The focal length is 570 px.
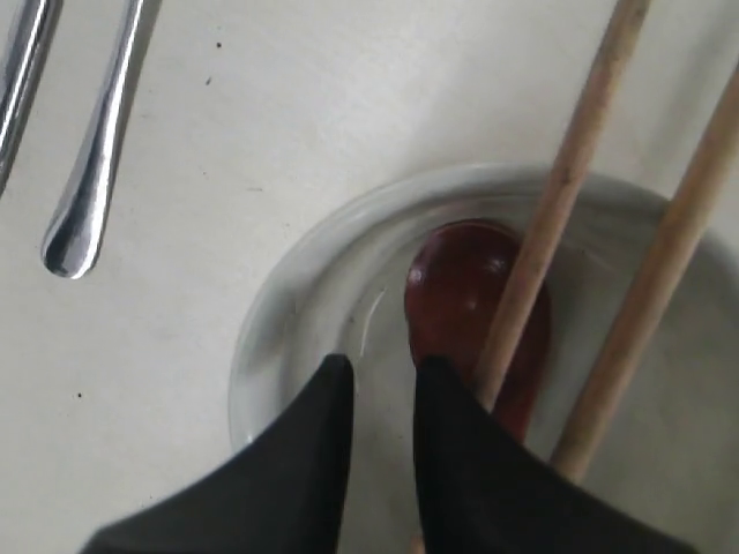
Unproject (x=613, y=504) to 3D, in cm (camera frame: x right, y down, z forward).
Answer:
(7.0, 7.2, 16.4)

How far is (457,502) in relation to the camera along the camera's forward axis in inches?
2.79

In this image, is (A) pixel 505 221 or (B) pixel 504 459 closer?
(B) pixel 504 459

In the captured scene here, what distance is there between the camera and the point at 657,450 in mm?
157

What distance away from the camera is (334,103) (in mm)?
171

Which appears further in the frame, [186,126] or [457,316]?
[186,126]

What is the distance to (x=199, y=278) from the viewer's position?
19.5 centimetres

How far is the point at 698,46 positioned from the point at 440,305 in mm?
94

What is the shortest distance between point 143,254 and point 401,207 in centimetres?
11.2

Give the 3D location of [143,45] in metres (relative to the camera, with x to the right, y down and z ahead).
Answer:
(-0.070, -0.065, 0.177)

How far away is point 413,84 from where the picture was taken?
0.165 metres

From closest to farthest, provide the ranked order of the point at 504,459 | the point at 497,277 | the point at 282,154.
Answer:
the point at 504,459, the point at 497,277, the point at 282,154

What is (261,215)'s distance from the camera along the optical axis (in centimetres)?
18.5

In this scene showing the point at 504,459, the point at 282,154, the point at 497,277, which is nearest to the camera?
the point at 504,459

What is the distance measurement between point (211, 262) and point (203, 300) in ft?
0.047

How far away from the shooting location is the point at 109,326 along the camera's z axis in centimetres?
20.7

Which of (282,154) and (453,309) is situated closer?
(453,309)

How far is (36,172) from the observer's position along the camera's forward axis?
7.75 inches

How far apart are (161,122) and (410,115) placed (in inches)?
3.17

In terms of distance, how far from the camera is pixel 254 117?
17.7 centimetres

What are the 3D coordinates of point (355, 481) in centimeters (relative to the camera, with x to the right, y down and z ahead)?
(-0.4, 7.2, 18.1)

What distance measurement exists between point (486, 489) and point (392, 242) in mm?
92

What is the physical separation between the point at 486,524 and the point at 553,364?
11.6 cm
